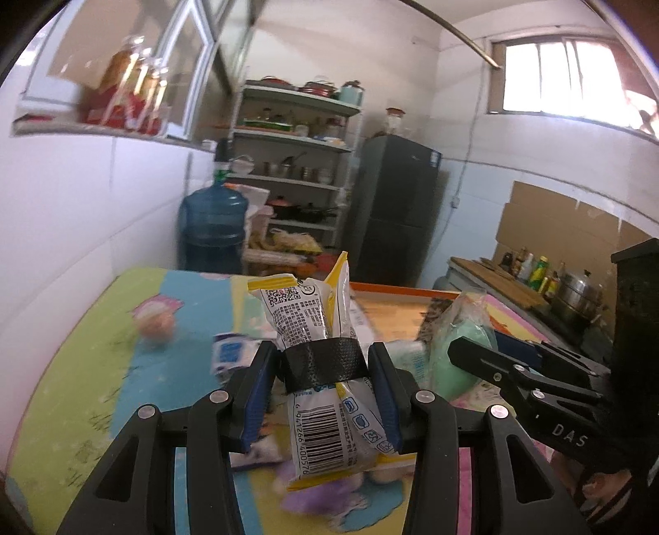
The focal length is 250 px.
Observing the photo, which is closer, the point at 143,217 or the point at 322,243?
the point at 143,217

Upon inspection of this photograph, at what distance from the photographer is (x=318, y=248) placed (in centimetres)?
159.1

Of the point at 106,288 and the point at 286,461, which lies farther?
the point at 106,288

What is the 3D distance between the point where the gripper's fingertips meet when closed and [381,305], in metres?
0.35

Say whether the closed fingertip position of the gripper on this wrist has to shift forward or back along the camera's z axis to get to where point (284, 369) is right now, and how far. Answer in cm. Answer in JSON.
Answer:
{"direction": "back", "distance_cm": 2.5}

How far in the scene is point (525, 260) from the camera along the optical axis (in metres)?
1.28

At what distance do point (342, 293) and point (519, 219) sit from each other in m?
1.87

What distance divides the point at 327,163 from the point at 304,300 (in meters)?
2.38

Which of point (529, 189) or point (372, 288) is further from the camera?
point (529, 189)

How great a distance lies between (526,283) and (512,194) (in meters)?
0.67

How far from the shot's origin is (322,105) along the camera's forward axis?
5.932ft

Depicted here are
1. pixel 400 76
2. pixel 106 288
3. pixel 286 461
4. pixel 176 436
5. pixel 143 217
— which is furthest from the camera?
pixel 400 76

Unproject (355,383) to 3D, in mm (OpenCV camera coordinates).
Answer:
(12, 41, 97)

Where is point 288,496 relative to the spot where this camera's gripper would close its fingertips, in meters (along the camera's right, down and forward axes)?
(-0.026, 0.121, 0.003)

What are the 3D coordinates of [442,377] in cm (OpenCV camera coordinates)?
(8.0, 6.6, 15.1)

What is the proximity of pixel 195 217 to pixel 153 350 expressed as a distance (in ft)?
2.56

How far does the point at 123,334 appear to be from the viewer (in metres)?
0.25

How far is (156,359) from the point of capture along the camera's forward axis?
0.23 metres

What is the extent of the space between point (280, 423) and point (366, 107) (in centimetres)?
267.7

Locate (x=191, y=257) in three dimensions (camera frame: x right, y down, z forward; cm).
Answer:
(-55.1, -9.8, 94.7)

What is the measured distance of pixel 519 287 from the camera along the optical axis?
1.13m

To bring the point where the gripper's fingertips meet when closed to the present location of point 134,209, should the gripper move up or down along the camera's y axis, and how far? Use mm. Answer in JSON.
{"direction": "up", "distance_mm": 200}

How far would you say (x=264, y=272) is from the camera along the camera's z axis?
1085 millimetres

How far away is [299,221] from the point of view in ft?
7.07

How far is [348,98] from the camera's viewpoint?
1.72 m

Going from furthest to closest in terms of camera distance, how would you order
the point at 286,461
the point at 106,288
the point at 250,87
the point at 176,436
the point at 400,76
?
the point at 400,76
the point at 250,87
the point at 106,288
the point at 286,461
the point at 176,436
